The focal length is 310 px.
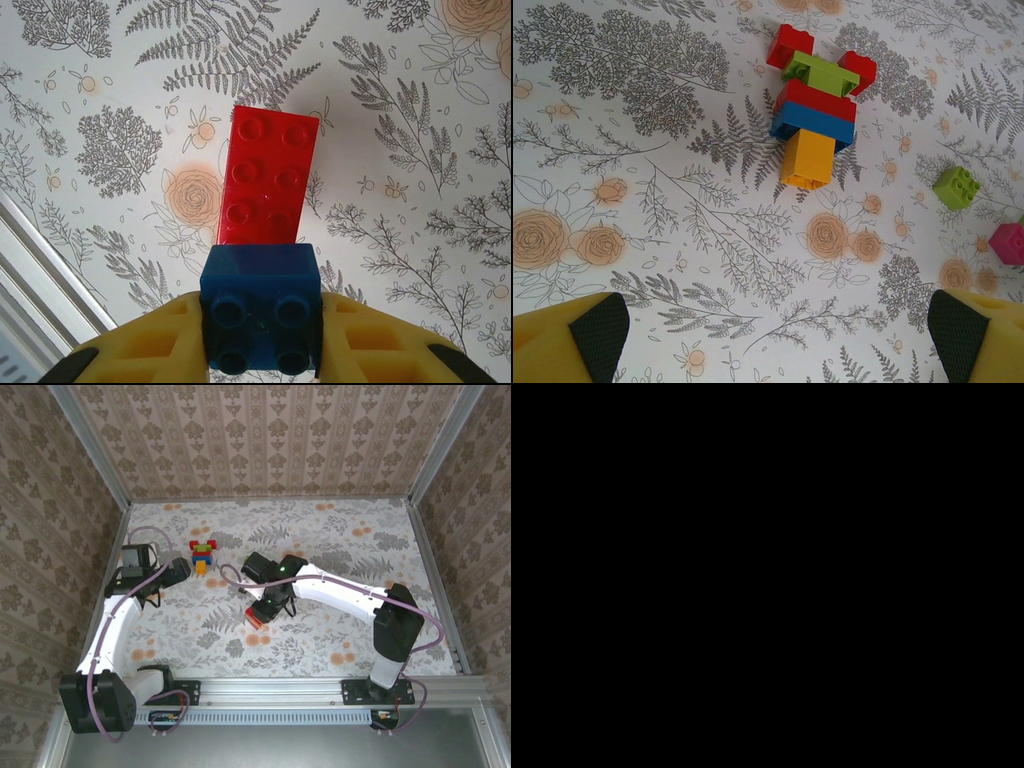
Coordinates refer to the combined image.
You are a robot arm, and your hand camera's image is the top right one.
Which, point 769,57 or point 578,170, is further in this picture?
point 769,57

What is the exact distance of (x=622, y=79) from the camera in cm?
24.0

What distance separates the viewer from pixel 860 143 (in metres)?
0.300

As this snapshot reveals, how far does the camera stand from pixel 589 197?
0.717 ft

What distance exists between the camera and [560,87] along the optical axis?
0.739 feet

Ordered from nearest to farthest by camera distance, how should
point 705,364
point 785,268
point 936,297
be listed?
point 936,297, point 705,364, point 785,268

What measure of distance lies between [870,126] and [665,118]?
0.192m

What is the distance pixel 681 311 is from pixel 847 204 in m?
0.164

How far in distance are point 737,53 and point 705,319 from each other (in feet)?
0.733

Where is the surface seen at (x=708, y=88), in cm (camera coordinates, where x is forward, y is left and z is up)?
(26.1, 5.3, 8.7)

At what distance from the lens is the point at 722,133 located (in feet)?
0.845

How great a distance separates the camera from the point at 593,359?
7.8 cm

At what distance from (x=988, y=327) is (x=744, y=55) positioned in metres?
0.269

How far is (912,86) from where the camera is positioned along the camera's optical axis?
0.335 metres

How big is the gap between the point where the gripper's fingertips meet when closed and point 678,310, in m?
0.155

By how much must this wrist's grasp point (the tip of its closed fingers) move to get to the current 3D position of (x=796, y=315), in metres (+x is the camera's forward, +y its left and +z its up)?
(0.156, -0.019, -0.065)

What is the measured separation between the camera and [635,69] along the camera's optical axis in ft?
0.804

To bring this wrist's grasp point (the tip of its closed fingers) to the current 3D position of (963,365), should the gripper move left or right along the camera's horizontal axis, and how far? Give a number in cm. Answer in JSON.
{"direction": "right", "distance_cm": 4.7}

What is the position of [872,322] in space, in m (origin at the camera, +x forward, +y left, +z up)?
(0.269, -0.088, -0.114)

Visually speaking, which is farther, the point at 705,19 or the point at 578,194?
the point at 705,19

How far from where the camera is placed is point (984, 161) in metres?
0.350

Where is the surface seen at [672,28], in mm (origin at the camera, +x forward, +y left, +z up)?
(261, 84, 138)

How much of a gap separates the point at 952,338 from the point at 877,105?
272 millimetres

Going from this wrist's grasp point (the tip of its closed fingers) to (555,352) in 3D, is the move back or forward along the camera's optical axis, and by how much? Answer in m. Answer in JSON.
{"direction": "back", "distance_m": 0.028}

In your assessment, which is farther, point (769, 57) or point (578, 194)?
point (769, 57)

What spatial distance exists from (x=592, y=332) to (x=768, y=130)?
0.714 feet

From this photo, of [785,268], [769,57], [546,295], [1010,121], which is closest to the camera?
[546,295]
